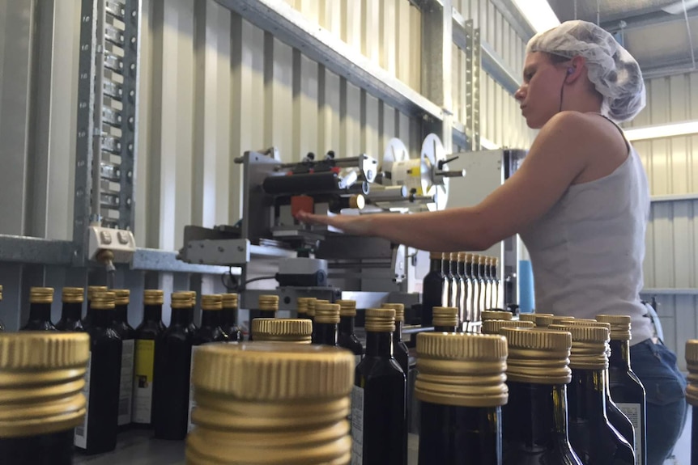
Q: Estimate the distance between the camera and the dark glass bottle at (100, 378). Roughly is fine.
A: approximately 1.5 m
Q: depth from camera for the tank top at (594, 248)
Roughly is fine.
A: approximately 1.8 m
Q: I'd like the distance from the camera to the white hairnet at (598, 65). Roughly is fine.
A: approximately 1.9 m
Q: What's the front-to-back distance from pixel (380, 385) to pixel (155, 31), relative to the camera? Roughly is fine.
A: approximately 1.3 m
